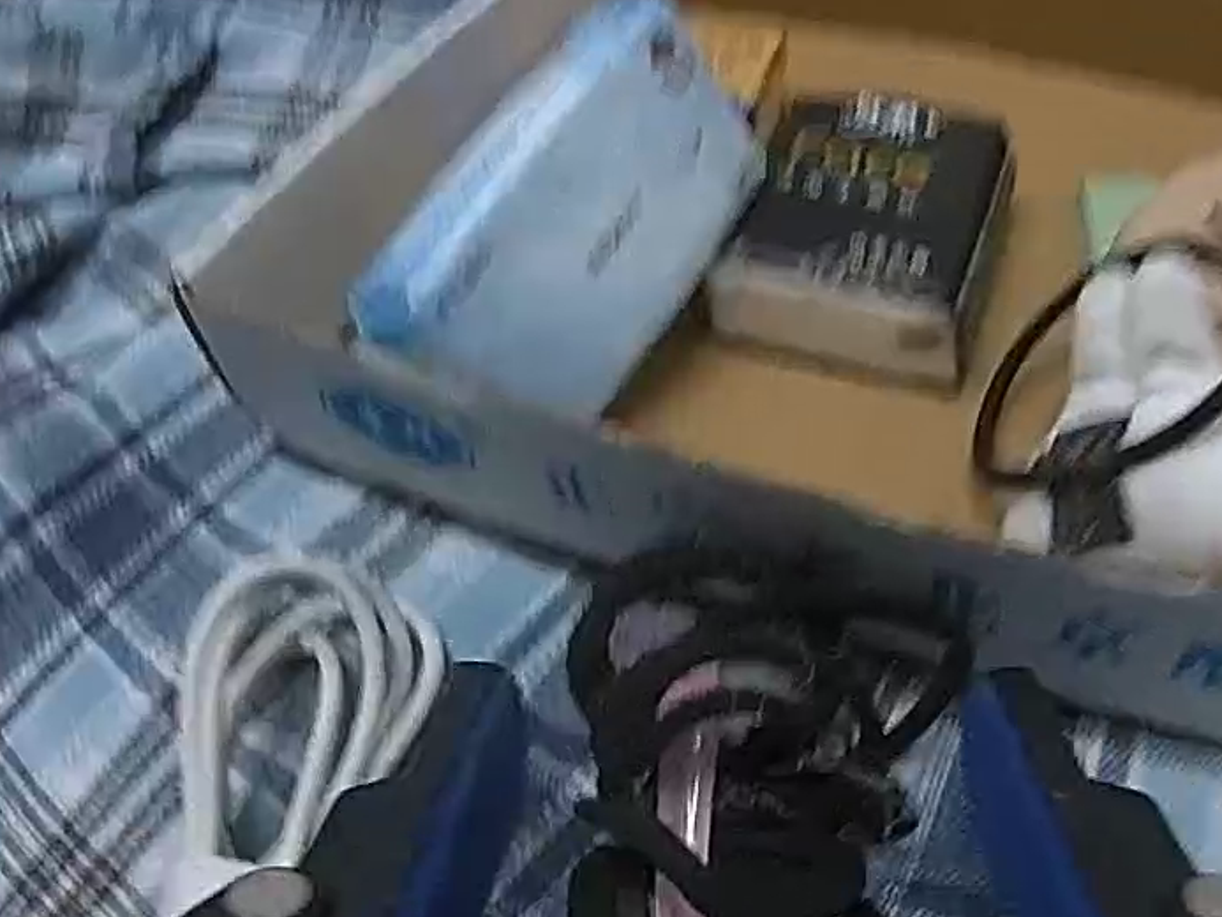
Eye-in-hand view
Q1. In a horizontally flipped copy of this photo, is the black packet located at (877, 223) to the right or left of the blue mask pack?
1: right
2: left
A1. 2

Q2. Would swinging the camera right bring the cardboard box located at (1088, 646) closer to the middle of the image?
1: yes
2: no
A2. 1

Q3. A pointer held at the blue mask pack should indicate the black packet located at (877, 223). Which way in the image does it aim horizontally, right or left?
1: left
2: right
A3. 2

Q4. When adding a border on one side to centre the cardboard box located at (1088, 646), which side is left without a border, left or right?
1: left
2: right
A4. 1

